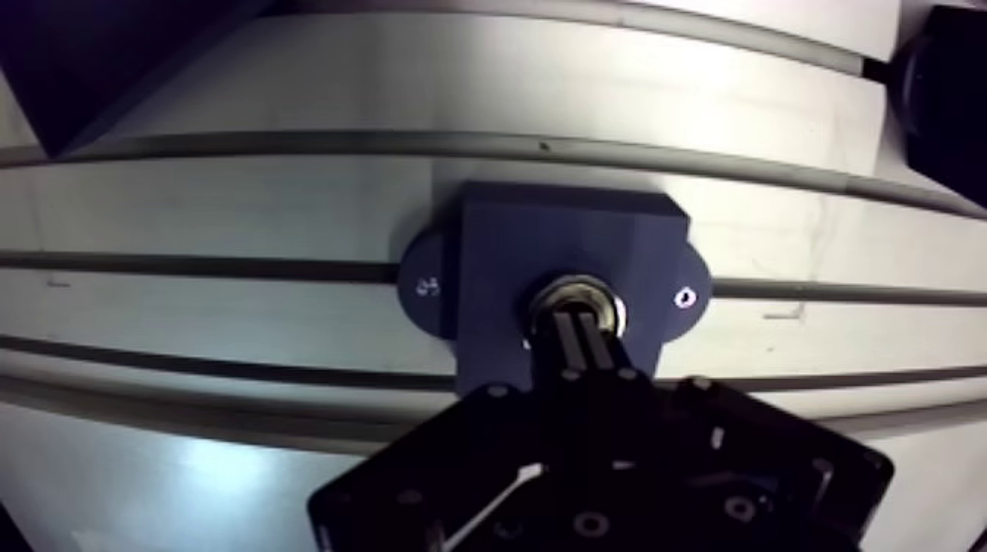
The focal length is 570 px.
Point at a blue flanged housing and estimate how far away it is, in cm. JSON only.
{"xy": [500, 250], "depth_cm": 17.9}
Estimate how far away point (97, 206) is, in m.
0.195
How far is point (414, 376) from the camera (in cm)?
23.8
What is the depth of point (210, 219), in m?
0.199
